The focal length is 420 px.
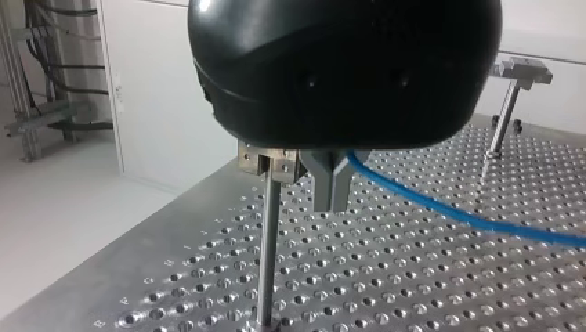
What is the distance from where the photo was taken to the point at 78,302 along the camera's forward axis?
0.252 m

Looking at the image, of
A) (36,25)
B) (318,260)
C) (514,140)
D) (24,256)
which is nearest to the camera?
(318,260)

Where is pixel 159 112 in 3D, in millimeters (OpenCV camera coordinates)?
(-502, -229, 1547)

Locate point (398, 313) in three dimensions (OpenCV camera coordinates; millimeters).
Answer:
(65, 88, 269)

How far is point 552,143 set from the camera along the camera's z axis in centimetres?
56.6

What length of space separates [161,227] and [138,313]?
88 mm

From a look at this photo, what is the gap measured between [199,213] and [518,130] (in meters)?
0.471

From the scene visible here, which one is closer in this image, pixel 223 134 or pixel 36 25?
pixel 223 134

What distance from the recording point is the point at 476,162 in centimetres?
48.6

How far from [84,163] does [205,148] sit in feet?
2.204

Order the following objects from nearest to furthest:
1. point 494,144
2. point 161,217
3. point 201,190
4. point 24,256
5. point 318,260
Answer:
point 318,260 → point 161,217 → point 201,190 → point 494,144 → point 24,256

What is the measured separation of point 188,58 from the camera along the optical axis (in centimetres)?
140.0

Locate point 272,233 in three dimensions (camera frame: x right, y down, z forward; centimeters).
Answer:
(-1.2, 2.9, 21.2)

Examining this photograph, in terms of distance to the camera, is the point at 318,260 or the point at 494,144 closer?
the point at 318,260

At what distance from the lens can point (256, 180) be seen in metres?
0.406

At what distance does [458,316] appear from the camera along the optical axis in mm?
269

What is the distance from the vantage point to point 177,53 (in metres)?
1.410

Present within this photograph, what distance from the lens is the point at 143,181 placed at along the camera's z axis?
1.741m

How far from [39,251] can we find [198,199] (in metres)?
1.244

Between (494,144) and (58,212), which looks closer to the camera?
(494,144)

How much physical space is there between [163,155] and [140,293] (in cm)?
143.4

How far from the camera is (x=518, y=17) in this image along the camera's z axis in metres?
1.094

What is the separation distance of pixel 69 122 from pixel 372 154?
1866mm
